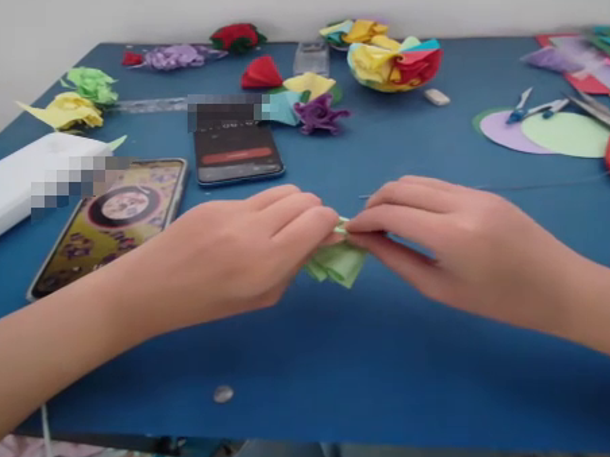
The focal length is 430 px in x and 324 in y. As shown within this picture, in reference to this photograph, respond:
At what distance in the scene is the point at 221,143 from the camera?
384 mm

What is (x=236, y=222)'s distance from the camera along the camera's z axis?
20.3 cm

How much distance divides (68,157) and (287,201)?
0.813ft

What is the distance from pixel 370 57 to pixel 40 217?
13.91 inches

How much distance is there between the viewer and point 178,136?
16.21 inches

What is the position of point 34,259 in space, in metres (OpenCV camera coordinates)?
(-0.186, 0.026, 0.304)

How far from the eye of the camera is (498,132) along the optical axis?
1.299 ft

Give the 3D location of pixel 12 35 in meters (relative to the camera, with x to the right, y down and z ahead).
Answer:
(-0.456, -0.398, 0.599)

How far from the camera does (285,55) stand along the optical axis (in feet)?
1.769

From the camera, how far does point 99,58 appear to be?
1.830 feet

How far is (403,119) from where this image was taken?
42.3 centimetres

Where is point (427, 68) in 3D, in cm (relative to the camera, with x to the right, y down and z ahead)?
(12.6, -21.8, 40.4)

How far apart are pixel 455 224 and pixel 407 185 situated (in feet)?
0.140

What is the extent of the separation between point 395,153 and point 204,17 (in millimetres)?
442

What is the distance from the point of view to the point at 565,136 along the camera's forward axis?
0.388m

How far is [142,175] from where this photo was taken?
0.358m

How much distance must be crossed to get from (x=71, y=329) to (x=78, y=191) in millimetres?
188
